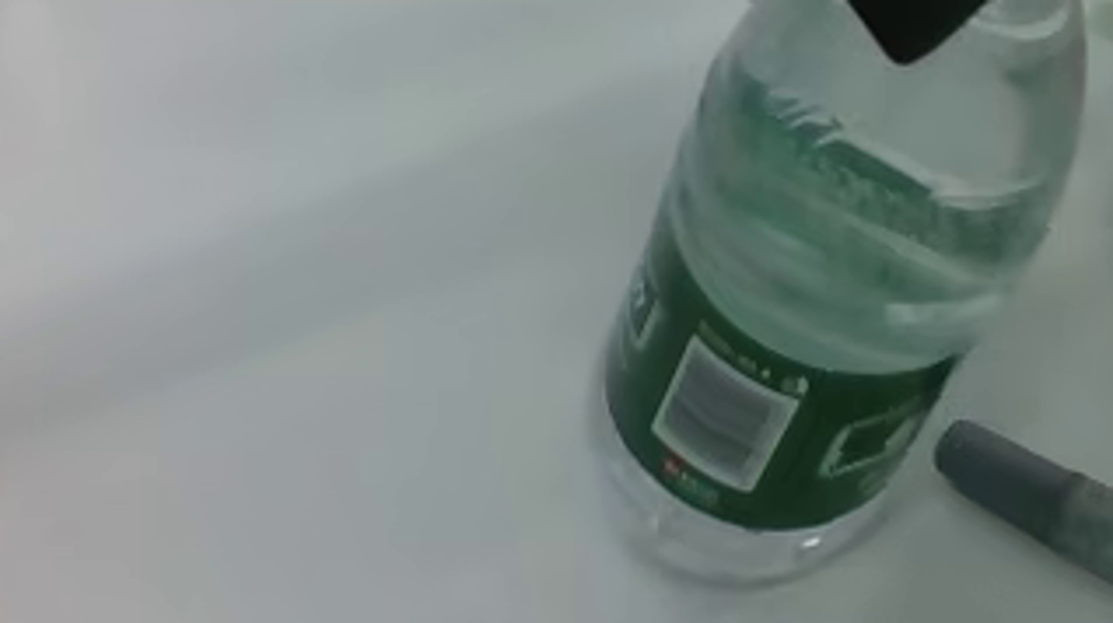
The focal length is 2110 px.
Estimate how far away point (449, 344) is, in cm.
49.2
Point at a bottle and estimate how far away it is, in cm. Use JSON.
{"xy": [859, 204], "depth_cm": 33.3}
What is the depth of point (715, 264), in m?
0.348
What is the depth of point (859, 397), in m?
0.356
